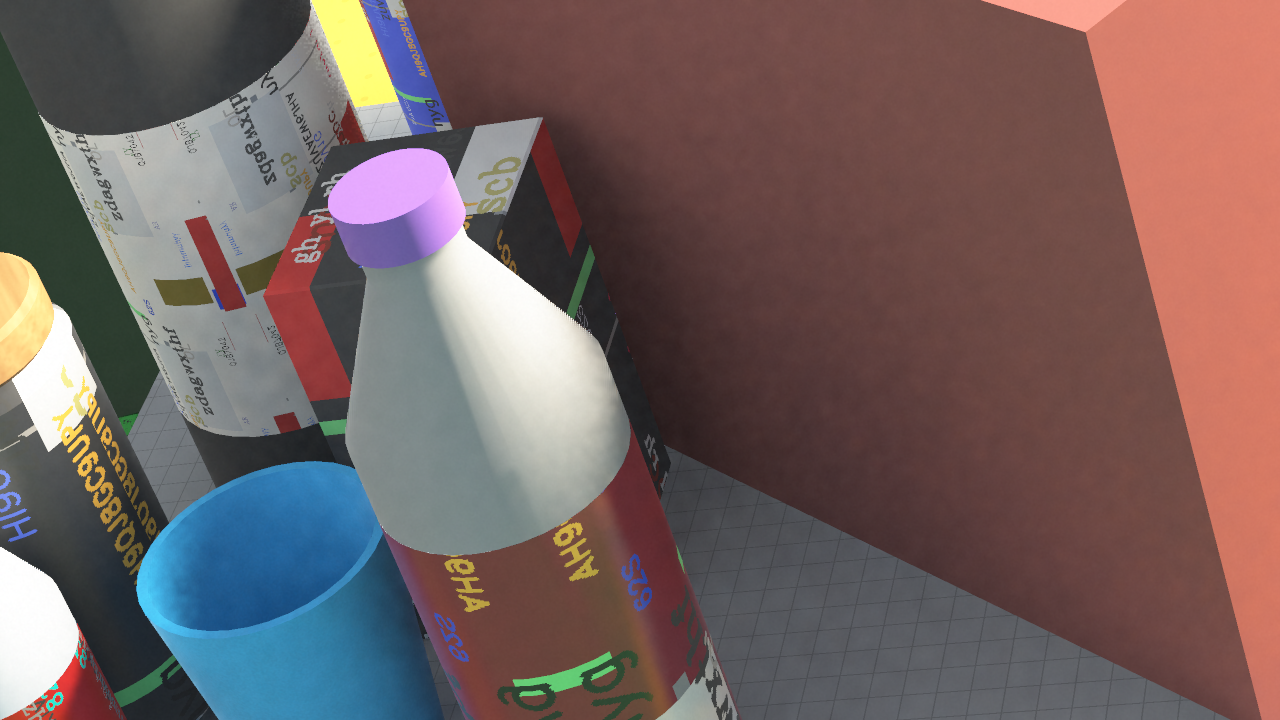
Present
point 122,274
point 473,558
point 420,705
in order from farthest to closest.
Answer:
point 122,274, point 420,705, point 473,558

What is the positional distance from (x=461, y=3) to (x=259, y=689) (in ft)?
0.69

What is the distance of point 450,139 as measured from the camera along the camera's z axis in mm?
979

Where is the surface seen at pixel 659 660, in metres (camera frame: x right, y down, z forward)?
(0.005, 0.076, 0.861)

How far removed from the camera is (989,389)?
2.905 feet

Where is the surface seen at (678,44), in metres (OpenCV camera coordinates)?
(0.010, -0.083, 0.902)

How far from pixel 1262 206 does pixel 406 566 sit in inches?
8.92

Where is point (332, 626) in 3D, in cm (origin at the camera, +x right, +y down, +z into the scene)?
(-8.1, 7.0, 89.9)

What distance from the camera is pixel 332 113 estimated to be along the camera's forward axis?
1.02 meters

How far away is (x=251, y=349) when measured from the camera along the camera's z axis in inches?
40.71

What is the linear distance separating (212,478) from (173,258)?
104 mm

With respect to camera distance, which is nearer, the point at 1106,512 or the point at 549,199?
the point at 1106,512

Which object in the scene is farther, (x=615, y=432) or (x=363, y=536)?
(x=363, y=536)

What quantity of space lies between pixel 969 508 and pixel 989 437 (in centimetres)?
3.8

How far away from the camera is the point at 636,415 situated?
3.358ft

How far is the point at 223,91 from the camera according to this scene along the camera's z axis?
98.7 centimetres

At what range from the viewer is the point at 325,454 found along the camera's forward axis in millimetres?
1058

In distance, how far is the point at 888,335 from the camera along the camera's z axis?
2.983 feet

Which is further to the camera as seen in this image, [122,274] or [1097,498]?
[122,274]

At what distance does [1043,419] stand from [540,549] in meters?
0.14

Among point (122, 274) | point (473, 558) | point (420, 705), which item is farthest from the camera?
point (122, 274)

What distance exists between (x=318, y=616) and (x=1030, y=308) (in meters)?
0.20

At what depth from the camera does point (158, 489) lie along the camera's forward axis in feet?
3.68
